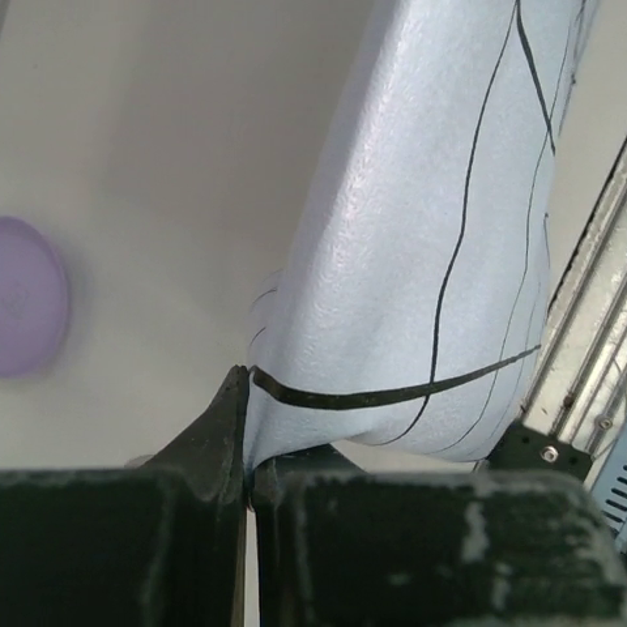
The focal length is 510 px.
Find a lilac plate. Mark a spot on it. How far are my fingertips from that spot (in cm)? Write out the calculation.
Where the fingertips would meet: at (251, 378), depth: about 14.9 cm
Lilac plate: at (7, 286), depth: about 64.2 cm
Forward = object depth - fingertip depth = 64.2 - 14.9 = 49.3 cm
Right of the fingertips: about -31.7 cm
Down from the fingertips: about -5.4 cm
Total distance = sqrt(forward^2 + right^2 + down^2) = sqrt(49.3^2 + (-31.7)^2 + (-5.4)^2) = 58.9 cm
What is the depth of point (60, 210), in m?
0.617
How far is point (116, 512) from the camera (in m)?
0.033
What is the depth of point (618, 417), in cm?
43.0
